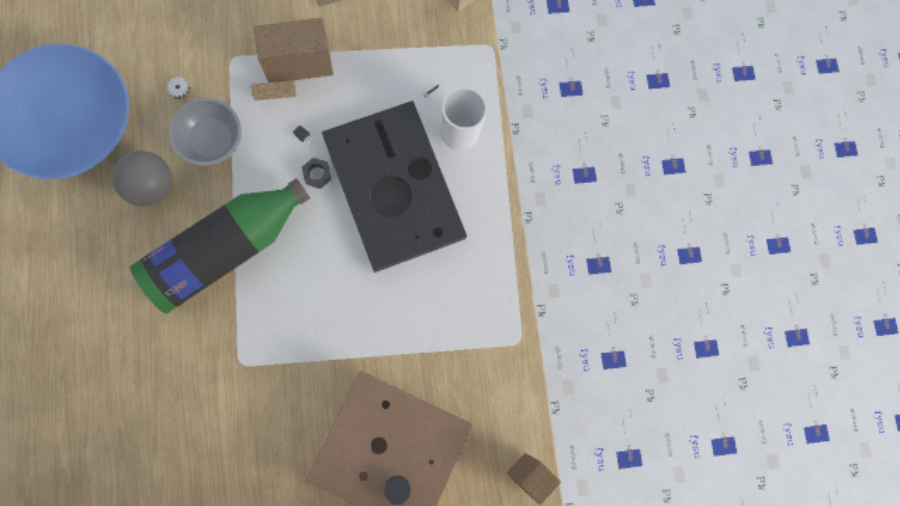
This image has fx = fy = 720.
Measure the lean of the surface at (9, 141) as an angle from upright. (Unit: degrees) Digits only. 48
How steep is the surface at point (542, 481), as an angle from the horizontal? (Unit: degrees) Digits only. 0
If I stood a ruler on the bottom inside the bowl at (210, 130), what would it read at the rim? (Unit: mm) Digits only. 23
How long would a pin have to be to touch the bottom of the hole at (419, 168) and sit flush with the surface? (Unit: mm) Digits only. 14
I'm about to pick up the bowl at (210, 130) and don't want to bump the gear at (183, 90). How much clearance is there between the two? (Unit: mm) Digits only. 25
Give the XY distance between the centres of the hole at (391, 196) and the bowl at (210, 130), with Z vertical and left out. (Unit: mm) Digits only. 241
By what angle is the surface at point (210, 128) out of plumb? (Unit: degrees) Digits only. 90
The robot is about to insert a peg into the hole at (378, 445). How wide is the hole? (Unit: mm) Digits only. 19
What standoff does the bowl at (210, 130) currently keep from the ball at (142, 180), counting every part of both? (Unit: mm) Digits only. 17
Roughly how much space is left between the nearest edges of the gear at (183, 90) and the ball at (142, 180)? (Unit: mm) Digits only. 86
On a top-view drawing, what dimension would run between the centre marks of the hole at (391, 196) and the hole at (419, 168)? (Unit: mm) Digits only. 51
